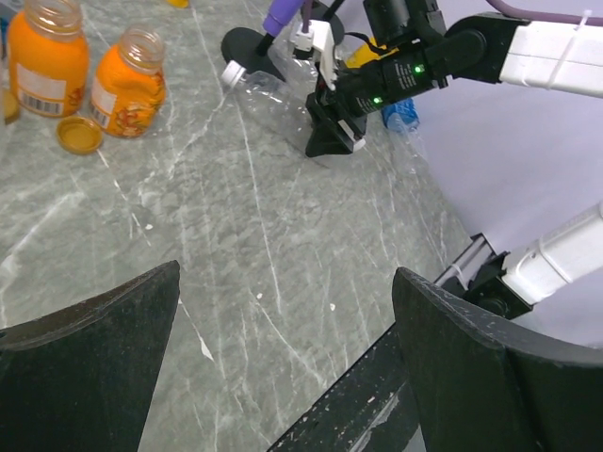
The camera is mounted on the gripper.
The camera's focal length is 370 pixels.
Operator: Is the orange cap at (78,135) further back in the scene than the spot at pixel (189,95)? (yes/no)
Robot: no
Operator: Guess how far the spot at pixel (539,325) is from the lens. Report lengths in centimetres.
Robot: around 76.6 cm
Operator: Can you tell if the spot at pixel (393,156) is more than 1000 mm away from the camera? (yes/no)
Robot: no
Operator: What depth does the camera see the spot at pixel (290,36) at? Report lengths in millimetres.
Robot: around 423 mm
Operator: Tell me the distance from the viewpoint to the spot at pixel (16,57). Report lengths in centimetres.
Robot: around 31.7 cm
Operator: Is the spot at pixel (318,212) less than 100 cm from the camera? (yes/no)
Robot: yes
